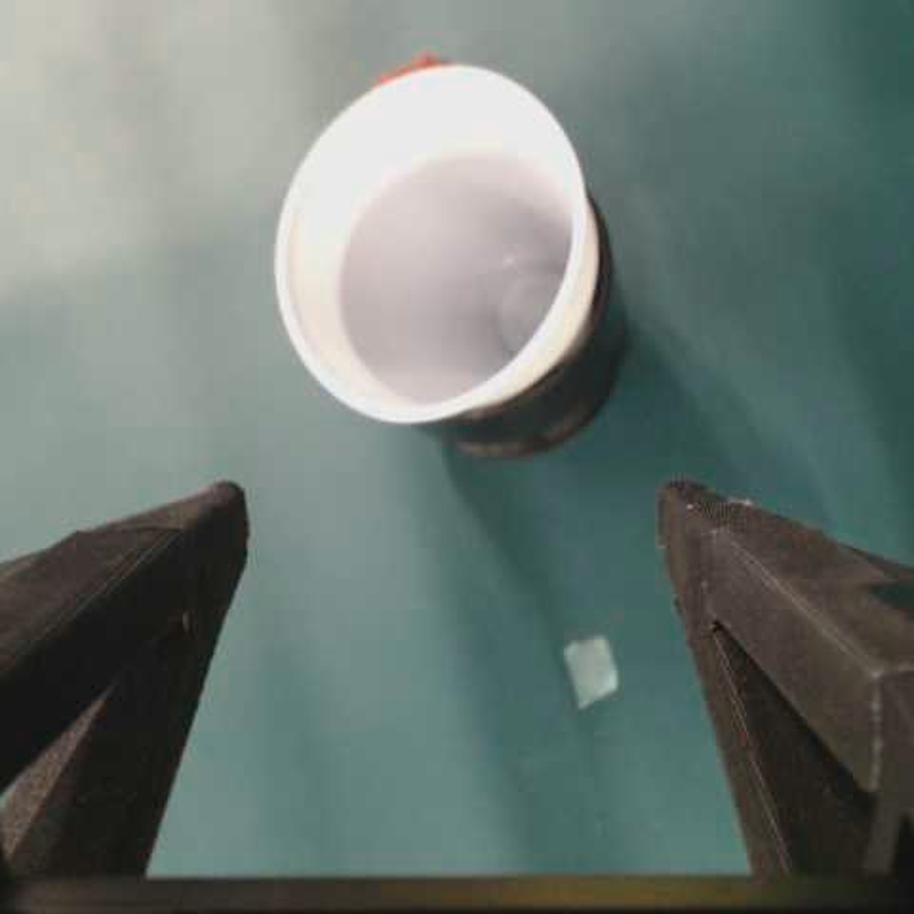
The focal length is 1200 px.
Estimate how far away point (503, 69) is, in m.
0.381
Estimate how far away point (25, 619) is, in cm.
7.6
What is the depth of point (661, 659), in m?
0.334
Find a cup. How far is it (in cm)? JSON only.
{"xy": [435, 237], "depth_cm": 32.3}
